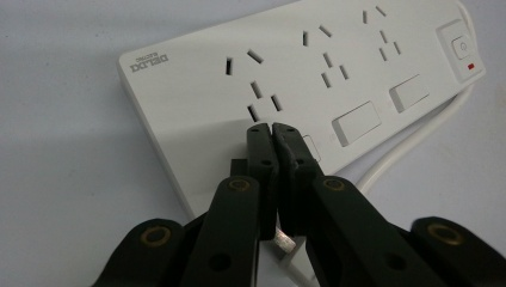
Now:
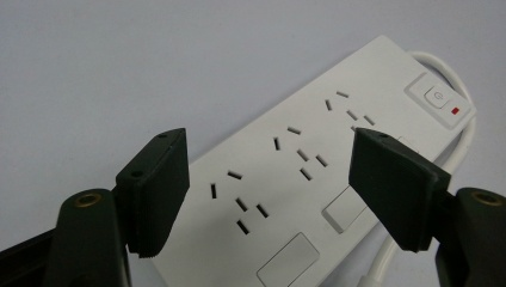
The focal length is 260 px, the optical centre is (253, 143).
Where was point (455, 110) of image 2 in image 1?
[471, 66]
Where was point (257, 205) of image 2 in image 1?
[271, 95]
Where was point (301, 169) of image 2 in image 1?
[323, 73]
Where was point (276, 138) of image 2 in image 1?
[305, 32]
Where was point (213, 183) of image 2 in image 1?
[229, 58]
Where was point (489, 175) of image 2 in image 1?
[463, 137]
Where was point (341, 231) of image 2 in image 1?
[346, 144]
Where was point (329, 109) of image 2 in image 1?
[365, 22]
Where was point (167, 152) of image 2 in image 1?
on the gripper
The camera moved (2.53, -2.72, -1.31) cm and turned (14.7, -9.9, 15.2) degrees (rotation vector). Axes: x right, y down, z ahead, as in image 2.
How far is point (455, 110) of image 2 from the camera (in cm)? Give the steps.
In image 1: (471, 66)
Lens distortion: small
With the camera's turn undone = (471, 66) rotated by (-14.7, 9.9, -15.2) degrees = (515, 63)
Parallax in x = 515 − 455 = 60 px
Pixels from centre = 515 − 253 = 262 px
Depth = (focal length × move right − pixels from centre × move ahead) ÷ parallax = (260 × 2.53 − 262 × (-1.31)) ÷ 60 = (657.8 − (-343.22)) ÷ 60 = 1001.02 ÷ 60 = 16.7 cm
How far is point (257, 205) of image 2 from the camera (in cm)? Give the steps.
In image 1: (271, 95)
Lens distortion: small
With the camera's turn undone = (271, 95) rotated by (-14.7, 9.9, -15.2) degrees = (312, 152)
Parallax in x = 312 − 257 = 55 px
Pixels from centre = 312 − 253 = 59 px
Depth = (focal length × move right − pixels from centre × move ahead) ÷ parallax = (260 × 2.53 − 59 × (-1.31)) ÷ 55 = (657.8 − (-77.29)) ÷ 55 = 735.09 ÷ 55 = 13.4 cm
